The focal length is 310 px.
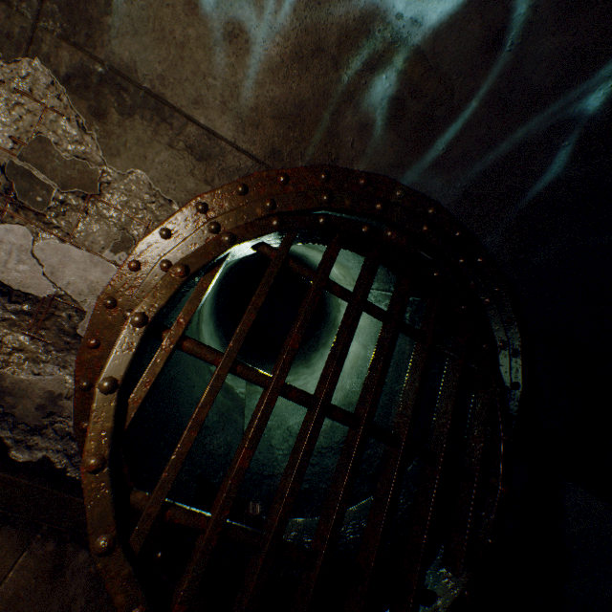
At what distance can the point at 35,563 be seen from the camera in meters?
1.85

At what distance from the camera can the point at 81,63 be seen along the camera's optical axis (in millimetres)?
1733

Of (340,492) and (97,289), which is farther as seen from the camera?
(97,289)

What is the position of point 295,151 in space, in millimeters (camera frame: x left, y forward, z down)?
(63, 1934, -976)

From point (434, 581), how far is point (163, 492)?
1.71 m

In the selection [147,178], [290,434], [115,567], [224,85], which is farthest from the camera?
[290,434]

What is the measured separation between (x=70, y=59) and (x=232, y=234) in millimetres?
1349

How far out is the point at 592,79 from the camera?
1.57 m

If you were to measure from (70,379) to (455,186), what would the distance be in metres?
2.84

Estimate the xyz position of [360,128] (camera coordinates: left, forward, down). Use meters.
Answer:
(-0.34, 1.87, -1.08)

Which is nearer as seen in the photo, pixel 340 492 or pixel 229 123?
pixel 340 492

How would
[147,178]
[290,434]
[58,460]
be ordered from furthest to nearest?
[290,434] > [58,460] > [147,178]

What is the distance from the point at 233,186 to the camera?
1.82 m

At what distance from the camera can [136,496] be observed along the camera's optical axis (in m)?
1.39

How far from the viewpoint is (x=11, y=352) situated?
1953 mm

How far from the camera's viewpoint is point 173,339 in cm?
155

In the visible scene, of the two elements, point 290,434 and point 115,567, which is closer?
point 115,567

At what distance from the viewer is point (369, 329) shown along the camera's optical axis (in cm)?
476

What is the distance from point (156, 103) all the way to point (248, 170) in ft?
2.07

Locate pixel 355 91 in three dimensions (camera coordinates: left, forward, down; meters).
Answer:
(-0.28, 1.77, -1.24)

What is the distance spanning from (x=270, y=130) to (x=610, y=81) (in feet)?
5.93

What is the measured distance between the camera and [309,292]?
1.96 metres

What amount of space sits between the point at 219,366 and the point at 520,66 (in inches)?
87.4
